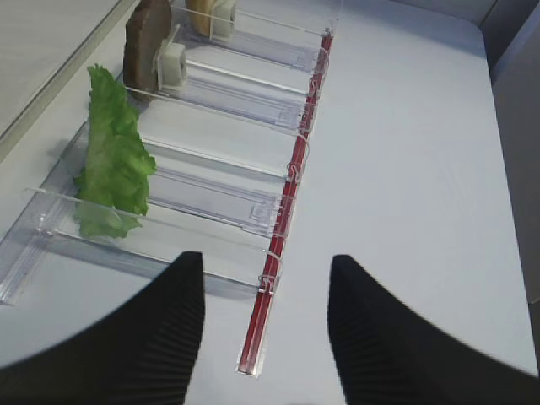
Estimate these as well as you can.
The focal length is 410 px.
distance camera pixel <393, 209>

14.1 in

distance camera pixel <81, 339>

2.8 in

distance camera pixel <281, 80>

17.2 in

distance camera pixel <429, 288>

12.5 in

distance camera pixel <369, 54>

19.2 in

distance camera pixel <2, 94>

14.3 in

